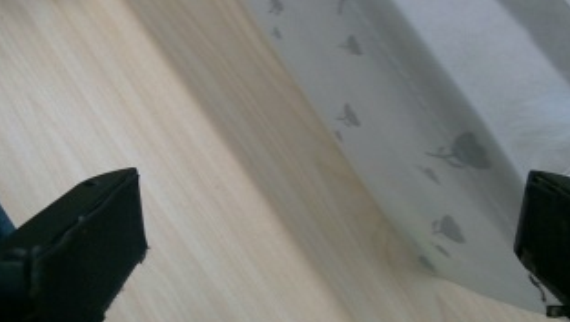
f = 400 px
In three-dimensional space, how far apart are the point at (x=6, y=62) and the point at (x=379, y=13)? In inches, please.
13.2
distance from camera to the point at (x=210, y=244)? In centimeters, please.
33.7
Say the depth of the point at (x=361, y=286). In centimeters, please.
33.9
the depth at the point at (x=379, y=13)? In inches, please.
6.7
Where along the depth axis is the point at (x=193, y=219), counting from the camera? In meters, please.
0.339
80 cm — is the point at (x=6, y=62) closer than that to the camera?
Yes
